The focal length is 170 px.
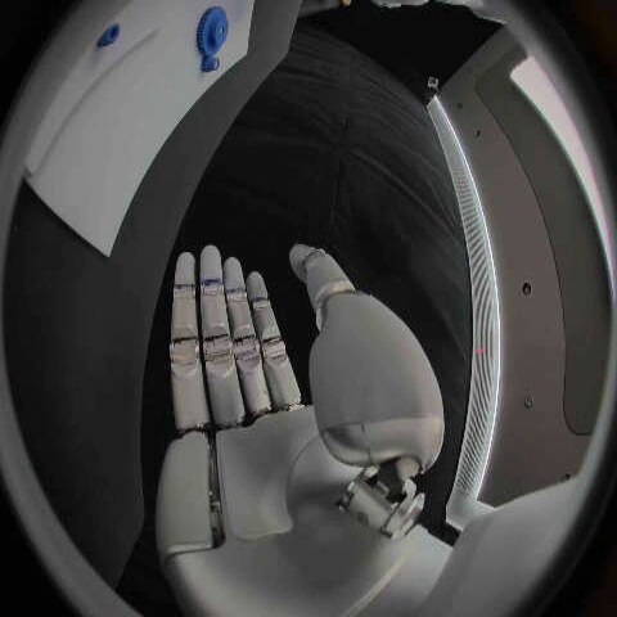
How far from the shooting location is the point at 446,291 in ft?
3.128

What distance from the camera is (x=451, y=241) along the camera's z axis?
3.496 feet

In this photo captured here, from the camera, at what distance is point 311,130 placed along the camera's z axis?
0.667 meters

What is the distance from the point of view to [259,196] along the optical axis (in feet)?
1.783

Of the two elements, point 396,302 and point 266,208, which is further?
point 396,302

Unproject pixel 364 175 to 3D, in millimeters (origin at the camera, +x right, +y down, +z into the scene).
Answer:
(322, -564, 781)

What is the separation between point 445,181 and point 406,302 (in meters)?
1.397

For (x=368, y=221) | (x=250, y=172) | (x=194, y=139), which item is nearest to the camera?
(x=194, y=139)

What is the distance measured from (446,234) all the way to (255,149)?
4.641ft

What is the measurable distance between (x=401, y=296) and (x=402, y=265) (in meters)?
0.139

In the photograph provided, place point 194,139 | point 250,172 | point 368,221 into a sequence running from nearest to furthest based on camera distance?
point 194,139
point 250,172
point 368,221

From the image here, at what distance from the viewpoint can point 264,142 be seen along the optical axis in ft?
1.875

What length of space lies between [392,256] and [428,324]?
40.4 cm

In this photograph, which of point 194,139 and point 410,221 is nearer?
point 194,139

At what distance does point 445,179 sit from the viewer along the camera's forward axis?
48.14 inches

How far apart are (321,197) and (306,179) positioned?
8.6 centimetres

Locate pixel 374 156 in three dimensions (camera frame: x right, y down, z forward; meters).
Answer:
(0.441, -0.756, 0.861)

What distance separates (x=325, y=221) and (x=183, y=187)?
0.517 meters

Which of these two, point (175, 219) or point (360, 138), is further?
point (360, 138)

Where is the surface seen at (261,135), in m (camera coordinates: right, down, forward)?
(-0.175, -0.578, 0.571)

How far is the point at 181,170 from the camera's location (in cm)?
19.8

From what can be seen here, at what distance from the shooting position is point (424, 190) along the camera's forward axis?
3.351 ft

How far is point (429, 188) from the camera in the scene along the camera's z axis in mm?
1060
